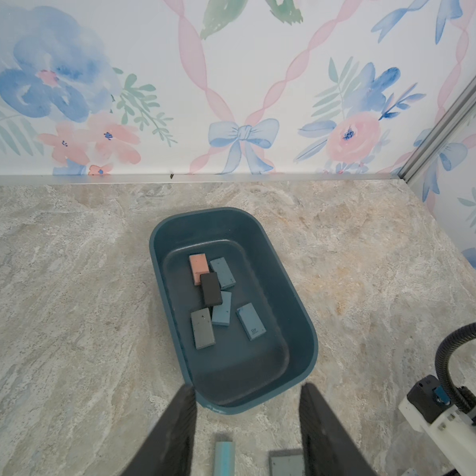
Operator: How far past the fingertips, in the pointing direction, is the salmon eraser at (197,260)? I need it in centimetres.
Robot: About 28.5 cm, forward only.
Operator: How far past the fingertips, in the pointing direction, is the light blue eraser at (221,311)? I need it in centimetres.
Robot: About 22.4 cm, forward only.
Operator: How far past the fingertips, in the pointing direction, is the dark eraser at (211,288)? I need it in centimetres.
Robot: About 24.2 cm, forward only.
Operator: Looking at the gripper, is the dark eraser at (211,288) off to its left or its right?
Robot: It's left for the dark eraser at (211,288).
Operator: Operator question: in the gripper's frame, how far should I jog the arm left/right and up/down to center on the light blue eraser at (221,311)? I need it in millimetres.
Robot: It's 38 mm left and 157 mm down.
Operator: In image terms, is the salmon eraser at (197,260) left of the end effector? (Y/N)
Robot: Y
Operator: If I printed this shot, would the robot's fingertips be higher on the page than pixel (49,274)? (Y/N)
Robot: N.
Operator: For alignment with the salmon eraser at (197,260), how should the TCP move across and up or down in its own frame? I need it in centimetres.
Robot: It's 7.7 cm left and 11.7 cm down in the gripper's frame.
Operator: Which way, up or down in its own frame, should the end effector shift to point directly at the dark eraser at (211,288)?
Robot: In the gripper frame, pointing straight at the dark eraser at (211,288) requires the gripper to move down.
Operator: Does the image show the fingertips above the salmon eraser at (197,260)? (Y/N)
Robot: N.
